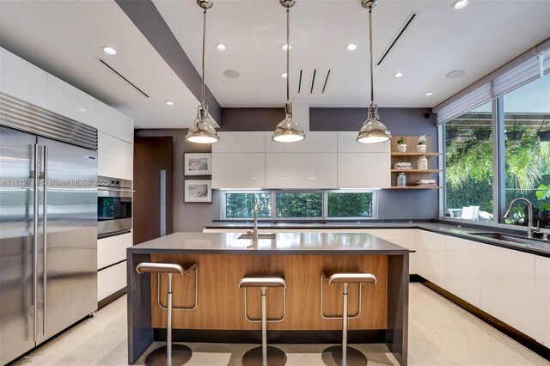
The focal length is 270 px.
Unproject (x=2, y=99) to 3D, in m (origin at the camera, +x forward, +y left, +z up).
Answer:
(1.94, 1.97, 0.61)

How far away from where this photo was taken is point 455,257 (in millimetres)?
3207

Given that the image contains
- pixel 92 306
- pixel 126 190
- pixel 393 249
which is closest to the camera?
pixel 393 249

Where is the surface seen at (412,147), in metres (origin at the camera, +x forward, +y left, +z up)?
(4.48, -2.29, 0.59)

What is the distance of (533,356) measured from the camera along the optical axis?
7.28 feet

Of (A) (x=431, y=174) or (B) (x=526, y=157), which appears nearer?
(B) (x=526, y=157)

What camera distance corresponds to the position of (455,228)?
149 inches

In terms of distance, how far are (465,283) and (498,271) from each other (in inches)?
20.8

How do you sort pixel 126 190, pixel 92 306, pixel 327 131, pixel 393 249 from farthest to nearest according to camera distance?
pixel 327 131, pixel 126 190, pixel 92 306, pixel 393 249

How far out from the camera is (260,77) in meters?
3.39

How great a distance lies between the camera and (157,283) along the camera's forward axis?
239cm

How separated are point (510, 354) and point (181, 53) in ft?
13.2

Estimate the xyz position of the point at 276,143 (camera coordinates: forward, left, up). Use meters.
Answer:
(4.22, -0.02, 0.61)

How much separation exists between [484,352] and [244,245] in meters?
2.23

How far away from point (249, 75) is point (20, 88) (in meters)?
2.15

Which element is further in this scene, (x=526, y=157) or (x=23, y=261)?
(x=526, y=157)

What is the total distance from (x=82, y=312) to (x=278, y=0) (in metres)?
3.39

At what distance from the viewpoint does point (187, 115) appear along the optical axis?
3914mm

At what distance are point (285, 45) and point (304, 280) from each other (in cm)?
225

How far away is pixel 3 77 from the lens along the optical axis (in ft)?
6.39

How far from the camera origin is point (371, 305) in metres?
2.36

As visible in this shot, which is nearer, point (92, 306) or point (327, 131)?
point (92, 306)

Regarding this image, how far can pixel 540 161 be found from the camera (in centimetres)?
285
